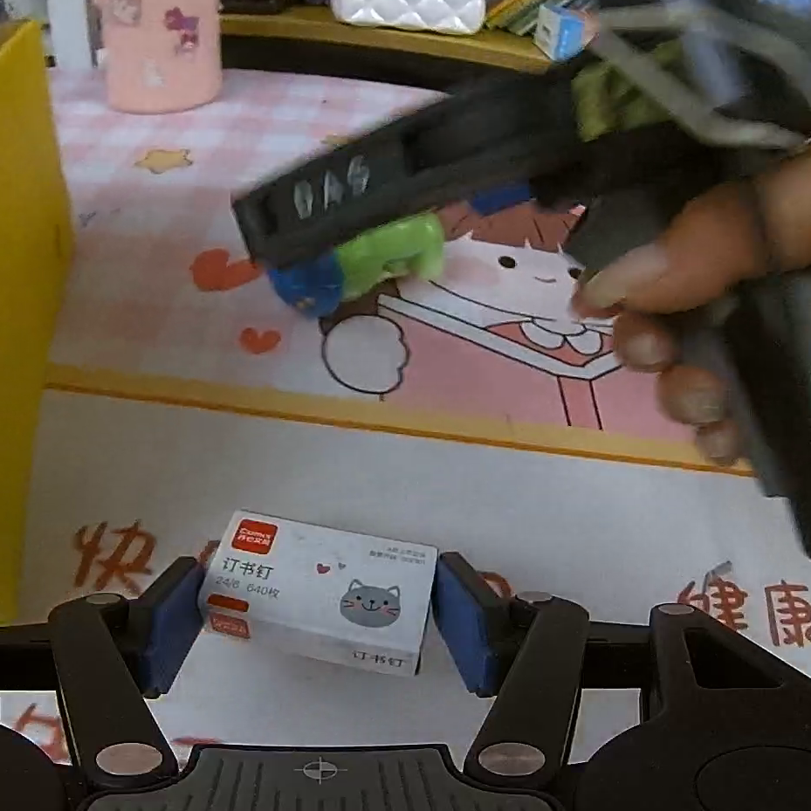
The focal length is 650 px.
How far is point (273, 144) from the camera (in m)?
0.380
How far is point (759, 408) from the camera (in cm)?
12.0
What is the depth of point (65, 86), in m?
0.458
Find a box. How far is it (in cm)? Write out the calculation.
Pixel: (292, 587)
Endpoints: (207, 571), (427, 613)
Apparent span = √((427 - 207)² + (613 - 571)²) = 224 px
True span ≈ 4.9 cm
Depth = focal length · true span / apparent span = 650 · 4.9 / 224 = 14.2 cm
